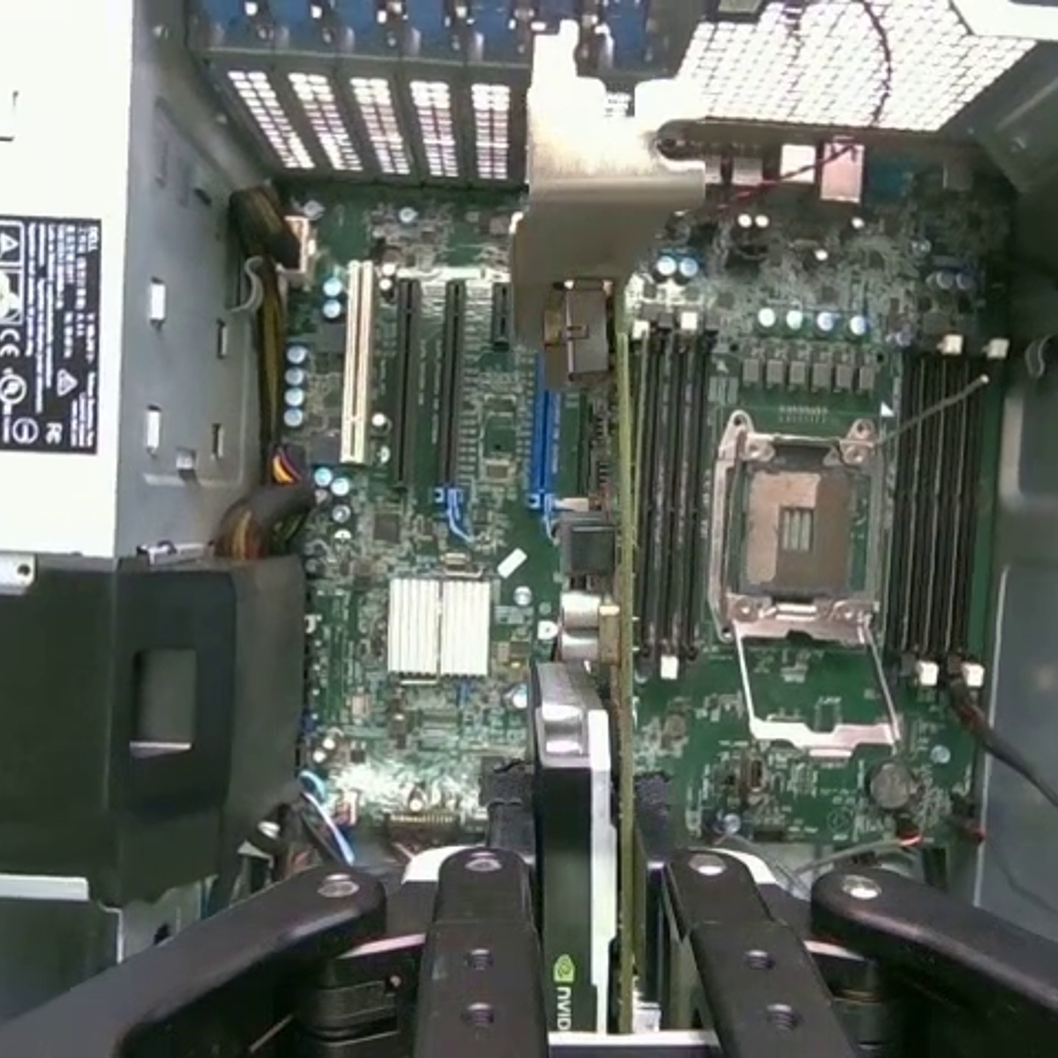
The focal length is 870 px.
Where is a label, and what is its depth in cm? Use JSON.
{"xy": [9, 333], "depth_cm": 23.5}
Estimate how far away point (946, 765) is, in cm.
39.6
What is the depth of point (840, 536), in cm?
38.9
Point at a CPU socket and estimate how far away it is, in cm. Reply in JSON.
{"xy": [794, 530], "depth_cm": 38.8}
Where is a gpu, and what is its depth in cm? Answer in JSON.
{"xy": [569, 774], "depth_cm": 13.0}
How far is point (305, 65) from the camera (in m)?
0.28
